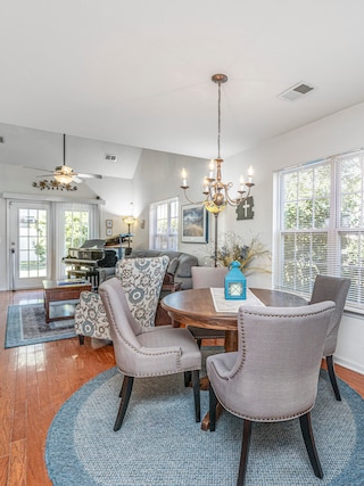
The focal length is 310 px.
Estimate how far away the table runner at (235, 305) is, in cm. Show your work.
Edges: (212, 301), (263, 302)
Physical size: about 36.8 cm
Size in pixels = sqrt((263 - 212)^2 + (302 - 301)^2) = 51 px
Distance = focal length * physical size / size in pixels = 310 * 36.8 / 51 = 223.7 cm
